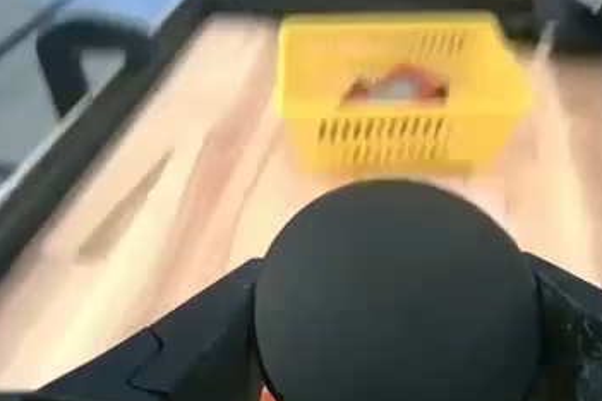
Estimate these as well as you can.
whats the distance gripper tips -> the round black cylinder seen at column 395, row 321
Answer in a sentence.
The gap between the jaw tips and the round black cylinder seen at column 395, row 321 is about 0.025 m.

